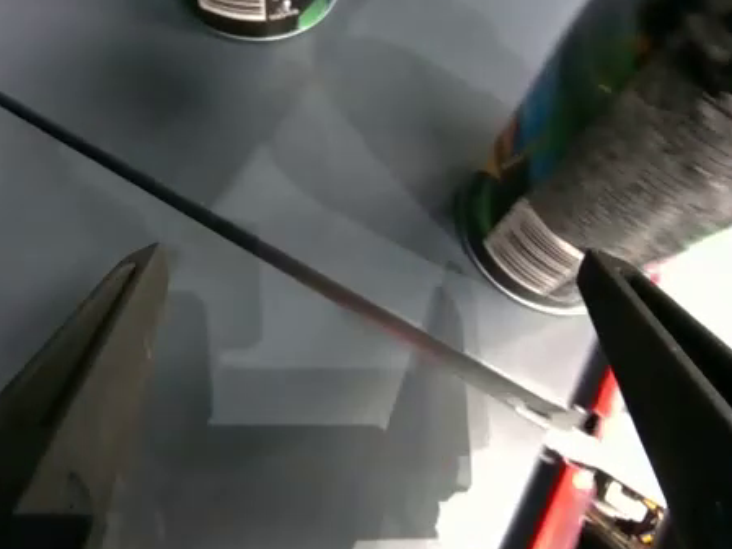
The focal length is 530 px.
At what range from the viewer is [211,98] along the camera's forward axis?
0.206 metres

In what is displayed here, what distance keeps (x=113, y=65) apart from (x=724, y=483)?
0.740ft

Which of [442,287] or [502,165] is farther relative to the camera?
[442,287]

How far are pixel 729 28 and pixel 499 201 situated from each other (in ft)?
0.267

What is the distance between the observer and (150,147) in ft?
0.643

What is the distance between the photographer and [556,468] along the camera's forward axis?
17.4 cm

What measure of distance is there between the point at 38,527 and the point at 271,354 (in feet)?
0.373

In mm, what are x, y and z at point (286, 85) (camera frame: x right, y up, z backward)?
(-32, 74, -213)

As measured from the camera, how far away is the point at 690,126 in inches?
3.93

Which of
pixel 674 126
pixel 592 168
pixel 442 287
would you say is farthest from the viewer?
pixel 442 287

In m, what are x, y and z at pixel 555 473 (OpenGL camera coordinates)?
(0.060, -0.063, -0.174)

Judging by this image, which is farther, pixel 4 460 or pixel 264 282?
pixel 264 282

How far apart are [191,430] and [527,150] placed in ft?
0.417

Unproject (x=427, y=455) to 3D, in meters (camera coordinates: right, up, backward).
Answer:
(0.019, -0.057, -0.169)

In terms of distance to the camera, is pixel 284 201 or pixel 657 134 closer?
pixel 657 134

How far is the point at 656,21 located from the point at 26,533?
12.2cm

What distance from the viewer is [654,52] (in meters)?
0.099

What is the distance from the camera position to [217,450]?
6.39 inches

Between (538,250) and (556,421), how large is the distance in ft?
0.193

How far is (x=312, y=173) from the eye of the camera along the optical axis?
0.657ft

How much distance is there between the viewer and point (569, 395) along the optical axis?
0.594 ft

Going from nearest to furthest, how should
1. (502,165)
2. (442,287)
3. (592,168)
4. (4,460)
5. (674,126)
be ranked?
(4,460) → (674,126) → (592,168) → (502,165) → (442,287)

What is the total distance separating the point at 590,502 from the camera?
0.174 metres
